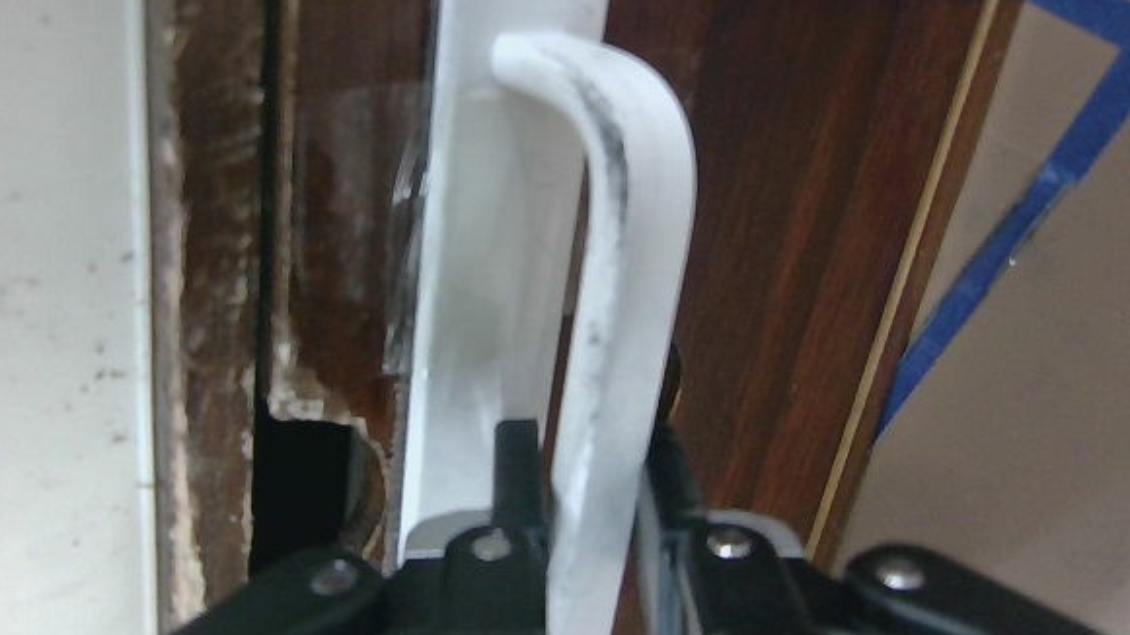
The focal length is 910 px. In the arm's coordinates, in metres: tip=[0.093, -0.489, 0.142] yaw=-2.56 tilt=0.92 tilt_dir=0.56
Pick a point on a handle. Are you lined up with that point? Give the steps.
Handle: at (618, 209)
Spot straight below the gripper: (999, 323)
Gap right in the image ≈ 0.029 m (measured in the arm's xy plane; from this camera angle, the point appears left of the landing spot)
Gap up in the image ≈ 0.051 m
Image right, in the arm's axes = (cos(yaw), sin(yaw)) = (cos(-2.56), sin(-2.56)) = (-0.836, -0.549)
Image up, in the arm's axes = (-sin(yaw), cos(yaw)) = (0.549, -0.836)
Move = gap right * image right + gap up * image up = 0.029 * (-0.836, -0.549) + 0.051 * (0.549, -0.836) = (0.004, -0.059) m
Target = tip + move = (0.093, -0.489) + (0.004, -0.059) = (0.097, -0.548) m
Distance to move = sqrt(0.004^2 + (-0.059)^2) = 0.059 m
Lined up (within 0.02 m)? 0.059 >= 0.02, so no
